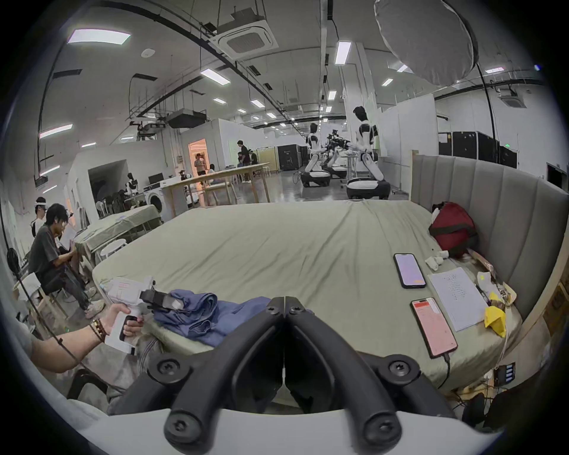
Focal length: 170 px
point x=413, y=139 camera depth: 2.02m.
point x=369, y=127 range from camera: 1.92m.
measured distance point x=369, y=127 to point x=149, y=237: 2.81m.
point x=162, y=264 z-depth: 0.61m.
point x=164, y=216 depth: 2.54m.
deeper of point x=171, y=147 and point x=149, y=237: Point x=171, y=147.
